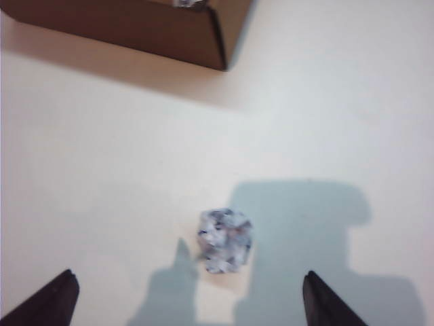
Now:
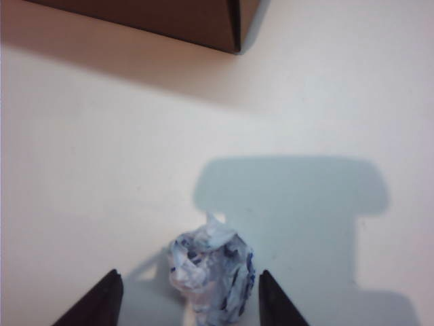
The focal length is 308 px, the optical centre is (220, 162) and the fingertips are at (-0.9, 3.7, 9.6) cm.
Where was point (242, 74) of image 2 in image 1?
[227, 84]
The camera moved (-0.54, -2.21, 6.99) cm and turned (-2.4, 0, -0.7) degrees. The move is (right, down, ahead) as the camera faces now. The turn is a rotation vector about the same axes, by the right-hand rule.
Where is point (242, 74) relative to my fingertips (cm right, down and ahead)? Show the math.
Same point in image 1: (227, 84)
Lens distortion: small
With the camera's turn undone = (227, 84) rotated by (2.4, 0, 0.7) degrees = (228, 70)
Parallax in x = 228 - 242 = -14 px
Pixels from centre = 228 - 220 = 8 px
Depth = (focal length * move right - pixels from centre * move ahead) / parallax = (308 * (-0.54) - 8 * 6.99) / (-14) = (-166.32 - 55.92) / (-14) = -222.24 / (-14) = 15.9 cm
Right of the camera = (x - centre x) * depth / focal length = (242 - 220) * 15.9 / 308 = 1.1 cm
Down from the camera = (y - centre y) * depth / focal length = (74 - 162) * 15.9 / 308 = -4.5 cm
From the fingertips = (right, down, depth) - fingertips = (1.1, -4.5, 15.9) - (-0.9, 3.7, 9.6) = (2.0, -8.2, 6.3) cm
Is that point where the fingertips would close? no
